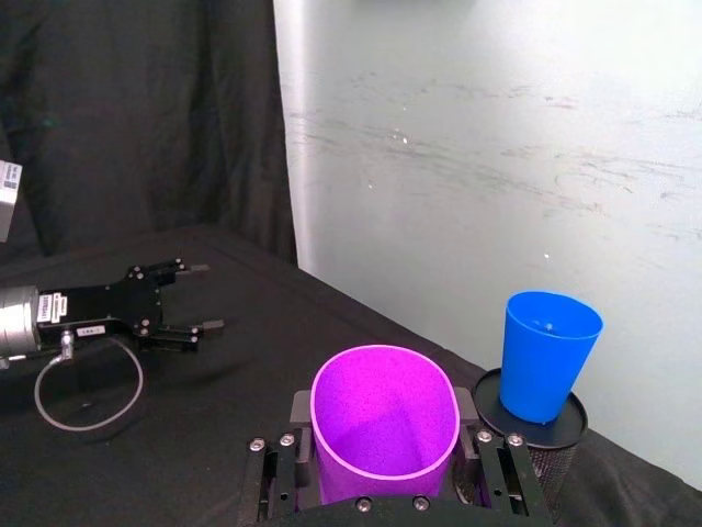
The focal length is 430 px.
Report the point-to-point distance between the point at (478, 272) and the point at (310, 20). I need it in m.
Close to 0.657 m.
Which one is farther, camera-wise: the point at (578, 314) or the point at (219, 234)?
The point at (219, 234) is more distant.
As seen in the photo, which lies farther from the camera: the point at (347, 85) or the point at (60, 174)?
The point at (347, 85) is further away.
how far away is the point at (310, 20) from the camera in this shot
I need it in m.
Around 0.946 m.
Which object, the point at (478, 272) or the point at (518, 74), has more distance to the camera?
The point at (478, 272) is deeper.
